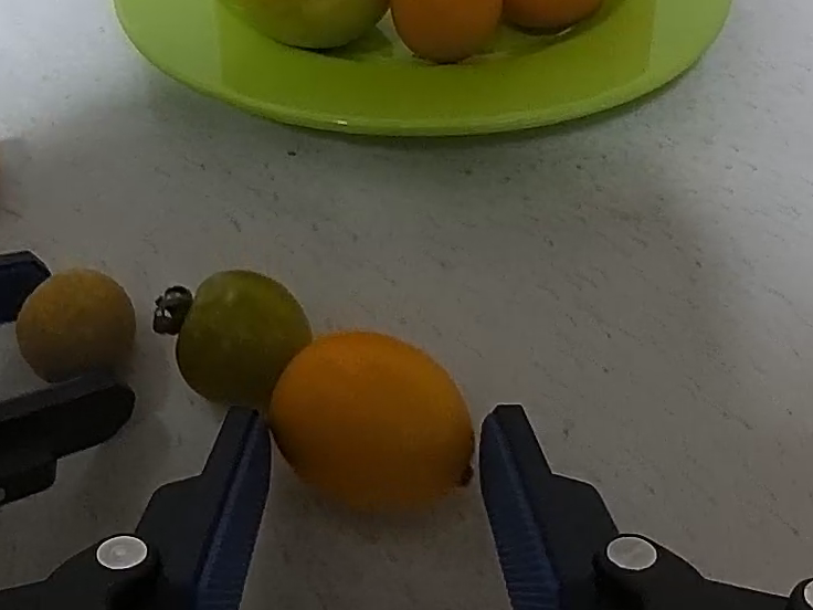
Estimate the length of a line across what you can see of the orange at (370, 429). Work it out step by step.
Actual size ≈ 3.2 cm
Edge pixels: (370, 333), (370, 509)
Size in pixels = 509 − 333 = 176 px
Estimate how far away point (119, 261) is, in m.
0.172
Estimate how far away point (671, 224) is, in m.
0.168
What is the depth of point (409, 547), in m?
0.128
